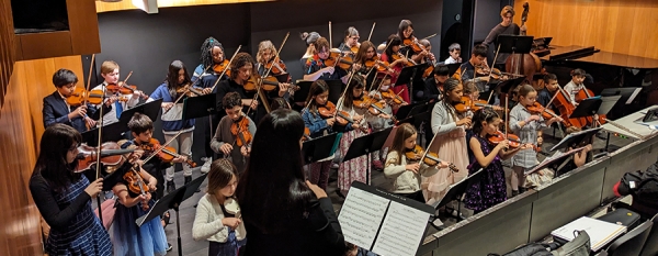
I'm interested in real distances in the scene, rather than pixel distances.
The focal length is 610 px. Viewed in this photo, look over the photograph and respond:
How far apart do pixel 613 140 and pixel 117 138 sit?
19.6 ft

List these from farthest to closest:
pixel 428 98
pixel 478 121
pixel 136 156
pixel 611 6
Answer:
1. pixel 611 6
2. pixel 428 98
3. pixel 478 121
4. pixel 136 156

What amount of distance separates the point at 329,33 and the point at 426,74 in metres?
1.44

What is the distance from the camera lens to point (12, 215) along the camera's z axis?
7.43 ft

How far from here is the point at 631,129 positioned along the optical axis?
19.2 feet

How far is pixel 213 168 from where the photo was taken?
361 cm

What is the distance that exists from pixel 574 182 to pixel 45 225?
373 centimetres

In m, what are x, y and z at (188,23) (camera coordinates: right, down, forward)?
(-1.51, -1.11, 6.57)

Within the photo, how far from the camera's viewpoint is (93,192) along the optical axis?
11.6 feet

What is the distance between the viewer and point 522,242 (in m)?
4.12

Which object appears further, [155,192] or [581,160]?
[581,160]

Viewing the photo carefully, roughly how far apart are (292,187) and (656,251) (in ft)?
9.38

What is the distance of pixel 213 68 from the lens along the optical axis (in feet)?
20.3

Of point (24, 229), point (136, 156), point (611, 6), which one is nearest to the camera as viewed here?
point (24, 229)

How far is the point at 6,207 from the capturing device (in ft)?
6.75

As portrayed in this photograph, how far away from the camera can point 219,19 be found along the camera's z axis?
22.5 feet

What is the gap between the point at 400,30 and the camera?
7992 millimetres

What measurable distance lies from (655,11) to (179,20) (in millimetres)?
7169

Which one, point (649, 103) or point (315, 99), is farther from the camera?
point (649, 103)

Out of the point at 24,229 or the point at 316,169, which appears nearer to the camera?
the point at 24,229

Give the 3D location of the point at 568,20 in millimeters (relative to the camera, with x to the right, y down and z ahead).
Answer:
(4083, -1831, 10477)

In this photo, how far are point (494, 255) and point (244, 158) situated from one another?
2.40 metres

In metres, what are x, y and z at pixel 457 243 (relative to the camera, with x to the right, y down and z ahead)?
(0.74, 0.66, 3.52)
